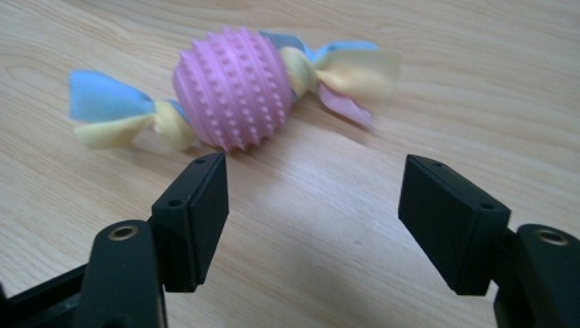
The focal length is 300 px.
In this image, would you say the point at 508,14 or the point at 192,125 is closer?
the point at 192,125

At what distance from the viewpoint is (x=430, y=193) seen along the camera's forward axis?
85 mm

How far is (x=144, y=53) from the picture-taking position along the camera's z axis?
19.6cm

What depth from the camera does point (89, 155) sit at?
159 millimetres

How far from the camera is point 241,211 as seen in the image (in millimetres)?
147

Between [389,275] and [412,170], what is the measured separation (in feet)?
0.21

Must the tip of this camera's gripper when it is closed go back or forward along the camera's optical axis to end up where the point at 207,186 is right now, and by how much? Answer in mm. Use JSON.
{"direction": "back", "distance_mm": 32}

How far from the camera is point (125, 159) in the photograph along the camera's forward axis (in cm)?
15.9

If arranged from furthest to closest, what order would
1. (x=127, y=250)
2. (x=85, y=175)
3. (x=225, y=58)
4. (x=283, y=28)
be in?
(x=283, y=28), (x=85, y=175), (x=225, y=58), (x=127, y=250)

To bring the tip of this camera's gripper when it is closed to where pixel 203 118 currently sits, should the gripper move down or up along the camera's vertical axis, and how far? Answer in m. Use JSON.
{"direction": "up", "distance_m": 0.026}

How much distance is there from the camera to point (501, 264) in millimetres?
68

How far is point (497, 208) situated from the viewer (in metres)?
0.07

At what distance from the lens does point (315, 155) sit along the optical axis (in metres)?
0.16

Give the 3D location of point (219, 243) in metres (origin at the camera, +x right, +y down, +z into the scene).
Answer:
(-0.033, 0.038, 0.139)

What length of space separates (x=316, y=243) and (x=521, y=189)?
0.12 metres

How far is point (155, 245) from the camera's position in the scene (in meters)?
0.07

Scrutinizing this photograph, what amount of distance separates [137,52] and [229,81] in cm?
11.2

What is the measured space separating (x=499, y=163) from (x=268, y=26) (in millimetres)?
172

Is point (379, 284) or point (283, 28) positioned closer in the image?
point (379, 284)

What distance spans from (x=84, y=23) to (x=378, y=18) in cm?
21.2

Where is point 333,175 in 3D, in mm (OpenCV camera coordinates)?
(23, 6, 158)

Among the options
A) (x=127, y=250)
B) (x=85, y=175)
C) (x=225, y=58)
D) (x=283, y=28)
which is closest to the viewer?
(x=127, y=250)

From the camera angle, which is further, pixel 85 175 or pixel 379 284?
pixel 85 175

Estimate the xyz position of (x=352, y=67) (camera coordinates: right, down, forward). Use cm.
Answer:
(3.2, -5.0, 15.3)

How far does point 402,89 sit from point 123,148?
0.17m

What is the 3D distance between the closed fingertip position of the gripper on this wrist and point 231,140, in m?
0.05

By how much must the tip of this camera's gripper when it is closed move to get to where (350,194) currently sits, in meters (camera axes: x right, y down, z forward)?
(0.023, 0.009, 0.041)
